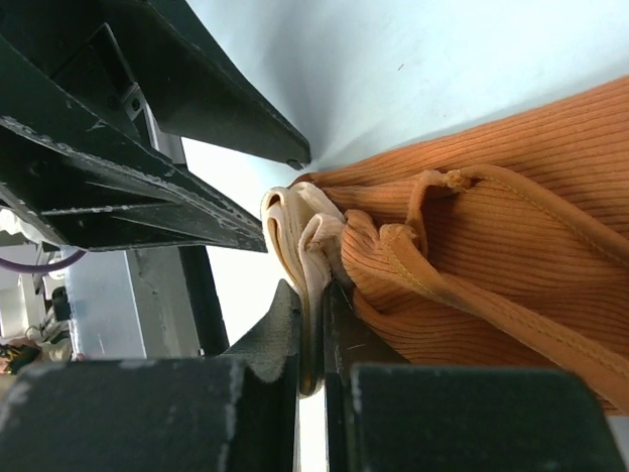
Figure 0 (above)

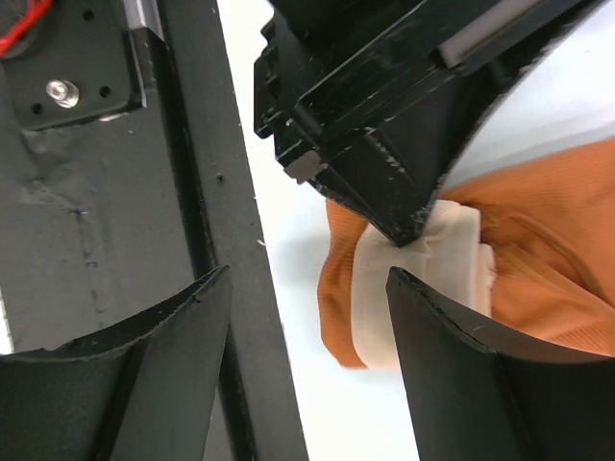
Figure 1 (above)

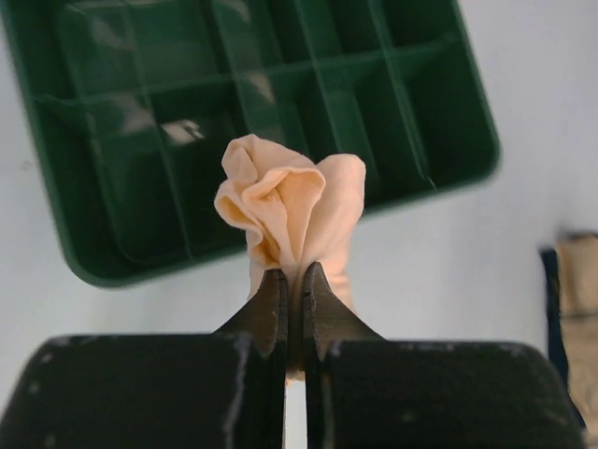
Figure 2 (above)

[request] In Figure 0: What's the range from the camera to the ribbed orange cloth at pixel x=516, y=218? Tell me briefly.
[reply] Roughly 10.6 cm from the viewpoint.
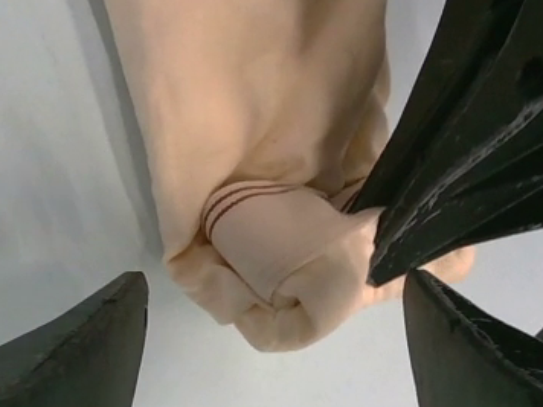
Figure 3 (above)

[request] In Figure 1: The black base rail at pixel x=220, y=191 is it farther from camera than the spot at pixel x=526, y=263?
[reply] yes
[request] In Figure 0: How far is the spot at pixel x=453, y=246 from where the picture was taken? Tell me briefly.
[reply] Looks like 11.9 cm.
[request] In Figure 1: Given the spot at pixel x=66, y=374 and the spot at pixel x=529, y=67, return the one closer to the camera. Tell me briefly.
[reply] Should be the spot at pixel x=66, y=374.
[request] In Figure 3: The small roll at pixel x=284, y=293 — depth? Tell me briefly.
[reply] Approximately 15.6 cm.
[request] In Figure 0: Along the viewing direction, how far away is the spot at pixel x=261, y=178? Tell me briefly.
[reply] It's about 21.1 cm away.
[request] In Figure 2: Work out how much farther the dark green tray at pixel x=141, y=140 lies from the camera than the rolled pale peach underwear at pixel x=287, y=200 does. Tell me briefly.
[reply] Close to 15.6 cm.
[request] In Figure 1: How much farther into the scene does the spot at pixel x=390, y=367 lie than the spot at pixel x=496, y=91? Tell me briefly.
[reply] About 6.3 cm.
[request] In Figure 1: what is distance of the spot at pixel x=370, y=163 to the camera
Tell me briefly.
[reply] It's about 13.2 cm away.
